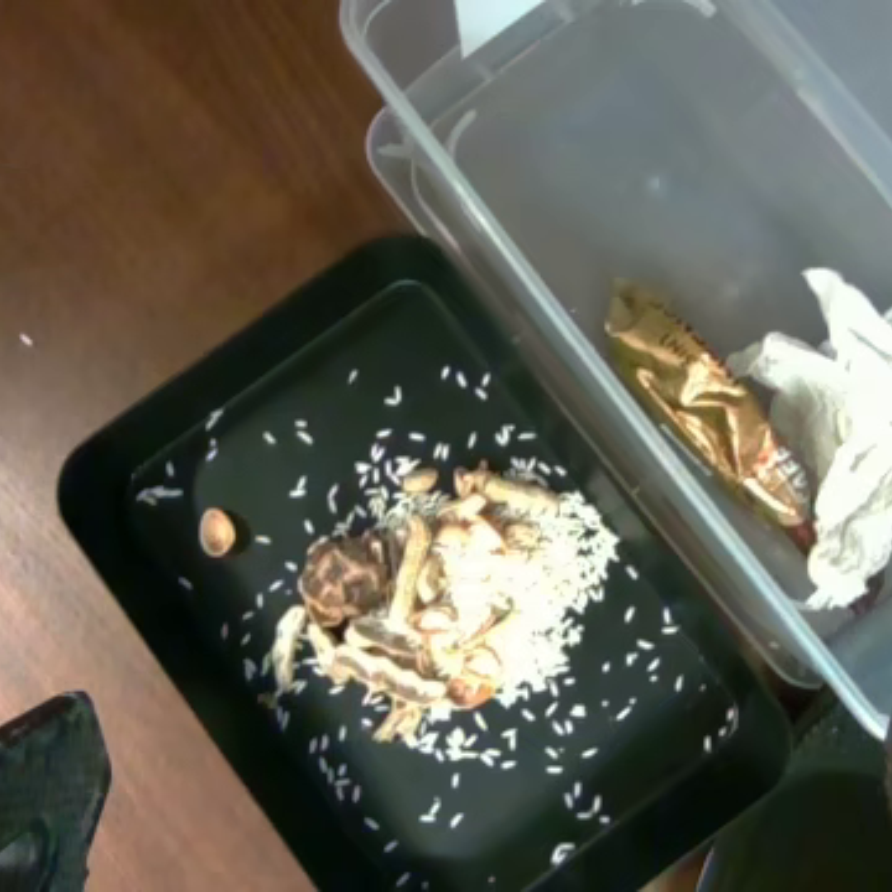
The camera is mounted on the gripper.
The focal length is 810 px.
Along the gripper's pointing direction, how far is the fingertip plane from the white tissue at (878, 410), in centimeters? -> 21.7 cm.
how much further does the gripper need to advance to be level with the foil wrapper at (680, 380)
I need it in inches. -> 9.5 in.
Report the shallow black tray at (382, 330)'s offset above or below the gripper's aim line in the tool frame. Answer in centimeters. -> Down: 4.0 cm.
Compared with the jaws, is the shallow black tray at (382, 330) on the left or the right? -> Left.
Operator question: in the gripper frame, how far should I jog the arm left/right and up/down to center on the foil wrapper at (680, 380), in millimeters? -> Right: 73 mm / down: 49 mm.
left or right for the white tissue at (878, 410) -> Right.
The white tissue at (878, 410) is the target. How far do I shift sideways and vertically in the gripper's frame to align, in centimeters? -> Right: 14.6 cm / down: 5.2 cm.
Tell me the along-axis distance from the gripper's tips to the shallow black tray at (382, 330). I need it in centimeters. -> 27.7 cm.
